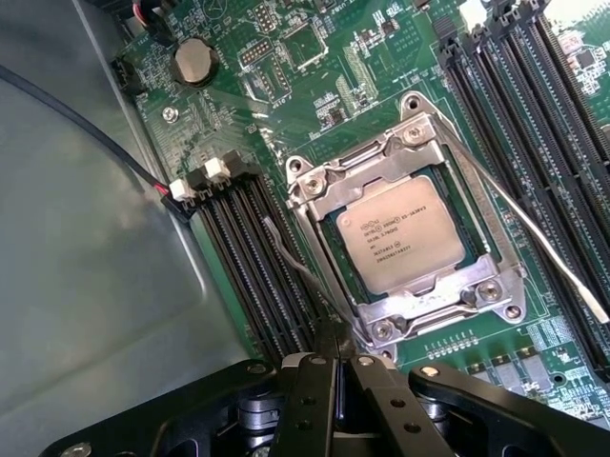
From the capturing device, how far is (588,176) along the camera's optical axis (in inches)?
5.40

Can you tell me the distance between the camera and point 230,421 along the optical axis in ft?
0.304

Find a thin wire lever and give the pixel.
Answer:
(300, 267)

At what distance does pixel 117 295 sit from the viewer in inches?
5.32

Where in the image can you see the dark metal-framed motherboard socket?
[315, 181]

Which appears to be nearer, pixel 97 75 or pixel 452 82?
pixel 452 82

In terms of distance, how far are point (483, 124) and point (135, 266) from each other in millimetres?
148

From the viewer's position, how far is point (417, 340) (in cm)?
16.3

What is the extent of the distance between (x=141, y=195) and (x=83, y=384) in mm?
86

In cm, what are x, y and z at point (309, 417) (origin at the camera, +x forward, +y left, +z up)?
(7.7, -0.1, -3.8)

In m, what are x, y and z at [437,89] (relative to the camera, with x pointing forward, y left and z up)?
(0.151, -0.054, 0.058)

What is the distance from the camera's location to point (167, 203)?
0.176 meters

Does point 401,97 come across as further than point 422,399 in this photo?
Yes

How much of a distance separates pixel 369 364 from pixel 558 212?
0.312ft

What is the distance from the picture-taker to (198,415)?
0.084m

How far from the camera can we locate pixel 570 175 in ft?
0.453

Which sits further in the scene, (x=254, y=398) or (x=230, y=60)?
(x=230, y=60)

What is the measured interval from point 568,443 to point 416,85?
13.1 centimetres

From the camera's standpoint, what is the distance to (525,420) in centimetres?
7.6
